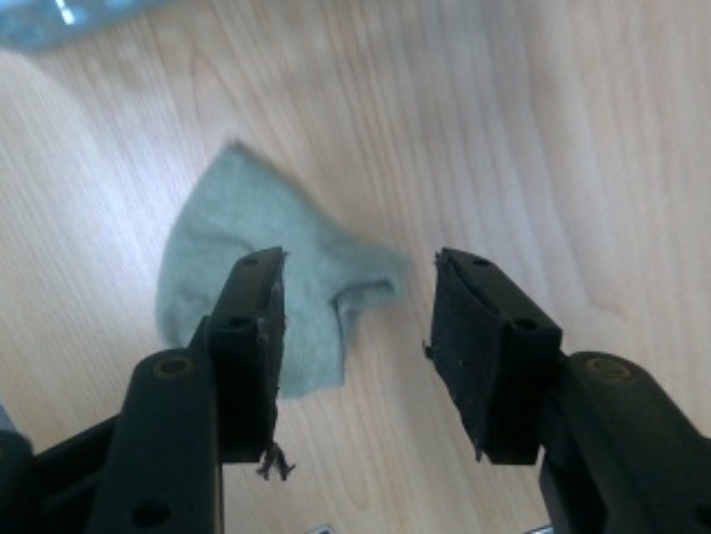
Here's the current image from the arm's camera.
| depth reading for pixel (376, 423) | 8.3 in. |
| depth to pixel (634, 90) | 7.5 in. |
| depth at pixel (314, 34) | 6.6 in. |
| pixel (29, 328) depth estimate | 7.0 in. |
